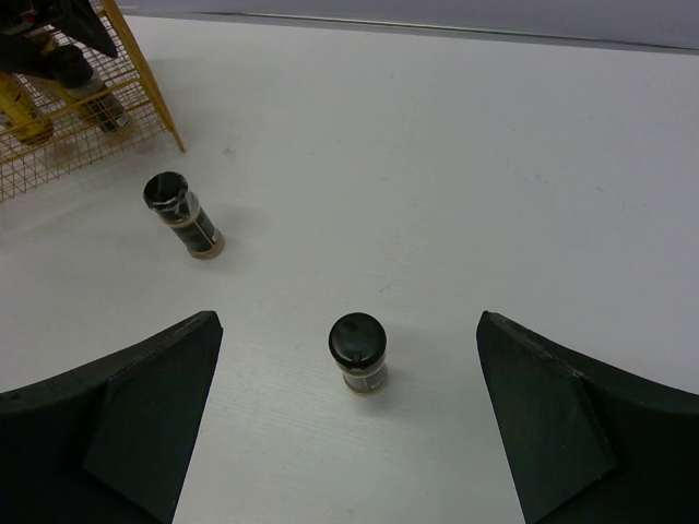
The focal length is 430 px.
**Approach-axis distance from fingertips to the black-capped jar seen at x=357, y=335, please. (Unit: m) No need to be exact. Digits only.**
0.08

